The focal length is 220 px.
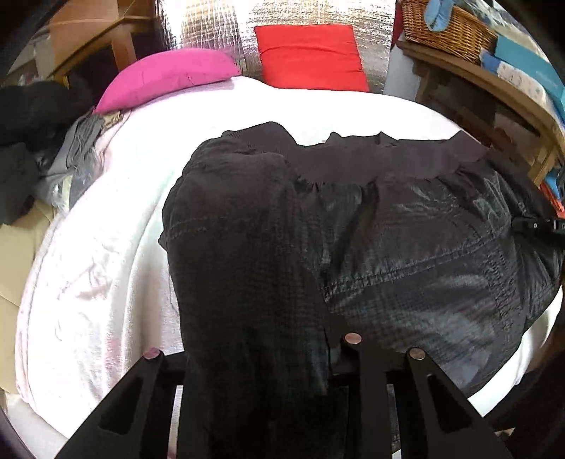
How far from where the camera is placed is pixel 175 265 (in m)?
0.089

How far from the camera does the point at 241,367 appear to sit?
6.6 centimetres

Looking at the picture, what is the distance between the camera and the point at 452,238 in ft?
0.463

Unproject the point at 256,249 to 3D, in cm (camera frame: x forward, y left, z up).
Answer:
(9.4, 1.1, -0.3)

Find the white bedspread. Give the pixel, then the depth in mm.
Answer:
(105, 264), 210 mm

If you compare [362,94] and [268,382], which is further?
[362,94]

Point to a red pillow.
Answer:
(307, 57)

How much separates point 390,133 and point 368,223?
333 millimetres

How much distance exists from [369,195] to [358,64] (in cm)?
79.2

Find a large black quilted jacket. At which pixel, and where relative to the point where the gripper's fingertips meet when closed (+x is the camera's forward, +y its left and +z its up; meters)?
(406, 240), offset (0.004, -0.089, 0.036)

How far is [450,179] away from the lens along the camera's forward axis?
0.185m

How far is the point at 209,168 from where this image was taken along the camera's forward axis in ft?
0.368

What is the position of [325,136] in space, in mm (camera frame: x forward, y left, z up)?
(345, -79, 189)

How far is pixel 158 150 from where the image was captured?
1.318 ft

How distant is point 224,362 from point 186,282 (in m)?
0.037

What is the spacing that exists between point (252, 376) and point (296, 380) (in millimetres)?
16

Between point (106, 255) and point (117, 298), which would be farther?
point (106, 255)

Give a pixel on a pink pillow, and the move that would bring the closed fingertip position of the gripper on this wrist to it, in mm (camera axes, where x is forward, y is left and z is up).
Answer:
[169,77], offset (218, 264, 425)

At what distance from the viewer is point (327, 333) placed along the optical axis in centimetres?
8.0

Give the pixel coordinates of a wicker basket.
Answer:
[450,30]

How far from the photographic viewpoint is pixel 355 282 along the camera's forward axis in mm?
123
